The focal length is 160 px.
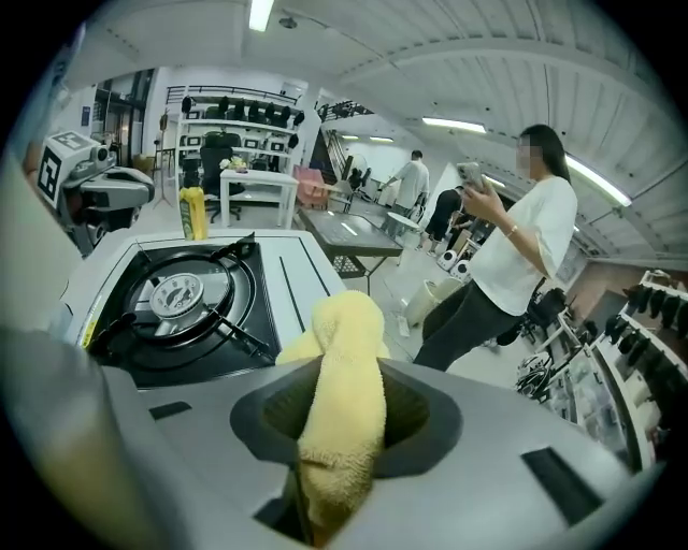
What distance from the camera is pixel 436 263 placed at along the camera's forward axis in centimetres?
320.3

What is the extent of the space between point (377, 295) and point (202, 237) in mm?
1606

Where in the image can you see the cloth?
(344, 396)

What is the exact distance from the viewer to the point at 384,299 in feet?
5.687

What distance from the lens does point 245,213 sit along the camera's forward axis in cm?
241.4

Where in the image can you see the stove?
(183, 295)

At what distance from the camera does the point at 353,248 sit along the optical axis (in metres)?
0.907

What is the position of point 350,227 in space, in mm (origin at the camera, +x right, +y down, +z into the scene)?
(23, -372, 1168)

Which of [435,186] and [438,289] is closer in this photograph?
[438,289]

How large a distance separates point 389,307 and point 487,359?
1.355 m

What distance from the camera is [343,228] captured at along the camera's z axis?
3.627 feet

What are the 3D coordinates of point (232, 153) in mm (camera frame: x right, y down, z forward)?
(-1790, -1940, 1842)

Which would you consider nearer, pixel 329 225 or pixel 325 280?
pixel 325 280

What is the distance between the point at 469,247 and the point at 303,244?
387.4 centimetres

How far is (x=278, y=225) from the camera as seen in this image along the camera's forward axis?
236.3 cm

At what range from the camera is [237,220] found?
213.4 centimetres

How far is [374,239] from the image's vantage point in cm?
112.4

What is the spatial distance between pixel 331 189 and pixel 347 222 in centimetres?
135.6

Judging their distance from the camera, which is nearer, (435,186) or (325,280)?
(325,280)
